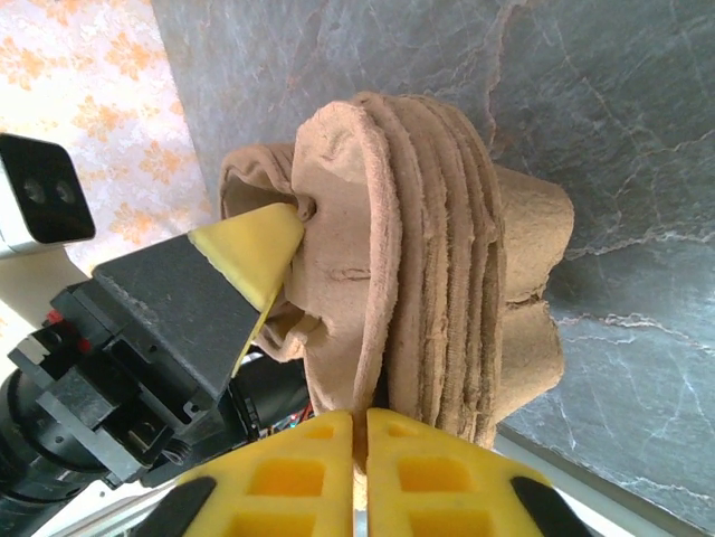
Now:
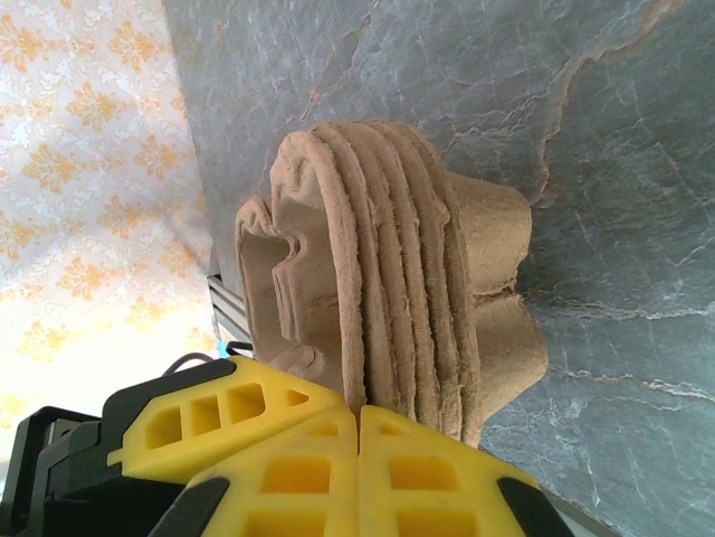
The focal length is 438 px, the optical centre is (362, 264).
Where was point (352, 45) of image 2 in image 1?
[316, 26]
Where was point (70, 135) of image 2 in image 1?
[77, 148]
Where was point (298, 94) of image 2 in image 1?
[276, 82]
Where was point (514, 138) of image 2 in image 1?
[462, 94]
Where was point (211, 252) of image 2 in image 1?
hidden
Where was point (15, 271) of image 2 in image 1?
hidden
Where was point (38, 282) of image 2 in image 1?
hidden
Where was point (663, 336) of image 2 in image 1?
[610, 269]
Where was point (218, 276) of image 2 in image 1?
hidden
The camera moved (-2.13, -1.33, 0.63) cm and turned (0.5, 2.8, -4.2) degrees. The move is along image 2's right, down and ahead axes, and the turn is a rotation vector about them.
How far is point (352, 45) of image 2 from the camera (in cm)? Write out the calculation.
Match in image 1: (316, 26)
Lens distortion: small
Corrected for the turn = (316, 26) rotated by (-0.5, -2.8, 4.2) degrees = (312, 26)
Parallax in x = 312 - 352 = -40 px
Pixels from centre = 312 - 362 = -50 px
Depth = (focal length × move right - pixels from centre × move ahead) / parallax = (438 × (-2.13) - (-50) × 0.63) / (-40) = (-932.94 - (-31.5)) / (-40) = -901.44 / (-40) = 22.5 cm
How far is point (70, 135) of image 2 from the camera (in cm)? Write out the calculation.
Match in image 1: (77, 148)
Lens distortion: small
Corrected for the turn = (77, 148) rotated by (-0.5, -2.8, 4.2) degrees = (56, 126)
Parallax in x = 56 - 70 = -14 px
Pixels from centre = 56 - 362 = -306 px
Depth = (focal length × move right - pixels from centre × move ahead) / parallax = (438 × (-2.13) - (-306) × 0.63) / (-14) = (-932.94 - (-192.78)) / (-14) = -740.16 / (-14) = 52.9 cm
